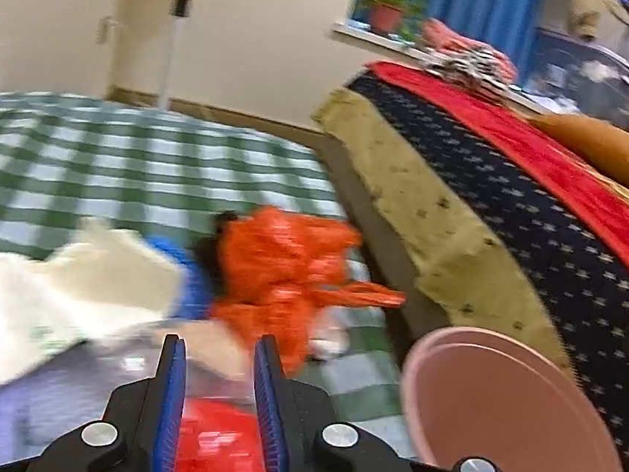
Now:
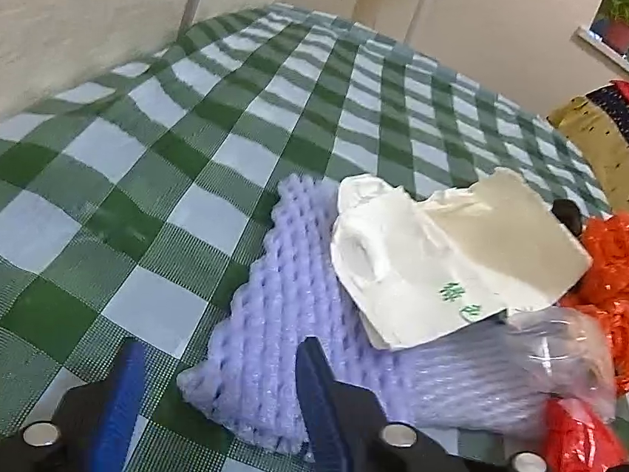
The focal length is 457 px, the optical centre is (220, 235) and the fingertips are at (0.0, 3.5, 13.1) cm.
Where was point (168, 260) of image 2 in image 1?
out of view
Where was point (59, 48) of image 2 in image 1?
out of view
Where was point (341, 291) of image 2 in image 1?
out of view
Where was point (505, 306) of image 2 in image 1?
[85, 336]
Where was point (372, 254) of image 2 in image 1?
out of view
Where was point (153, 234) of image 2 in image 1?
out of view
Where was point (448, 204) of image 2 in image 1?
[70, 258]
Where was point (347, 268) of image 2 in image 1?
out of view
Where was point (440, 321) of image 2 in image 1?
[24, 360]
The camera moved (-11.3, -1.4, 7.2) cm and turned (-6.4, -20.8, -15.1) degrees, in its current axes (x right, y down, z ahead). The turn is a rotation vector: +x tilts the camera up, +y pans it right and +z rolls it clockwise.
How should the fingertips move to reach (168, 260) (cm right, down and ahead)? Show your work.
Match in image 1: out of view, so can't triangulate
Estimated depth: about 18.6 cm
Right of the camera = (x - centre x) * depth / focal length = (168 - 220) * 18.6 / 457 = -2.1 cm
Down from the camera = (y - centre y) * depth / focal length = (260 - 235) * 18.6 / 457 = 1.0 cm
From the fingertips = (right, down, depth) - fingertips = (-2.1, 1.0, 18.6) - (0.0, 3.5, 13.1) = (-2.1, -2.5, 5.5) cm
Would closing now pinch that exact spot? no
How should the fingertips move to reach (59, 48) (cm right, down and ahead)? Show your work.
Match in image 1: out of view, so can't triangulate
Estimated depth: about 25.0 cm
Right of the camera: about -9.9 cm
Down from the camera: about -11.4 cm
From the fingertips = (right, down, depth) - fingertips = (-9.9, -11.4, 25.0) - (0.0, 3.5, 13.1) = (-9.9, -14.9, 11.9) cm
Would closing now pinch that exact spot? no
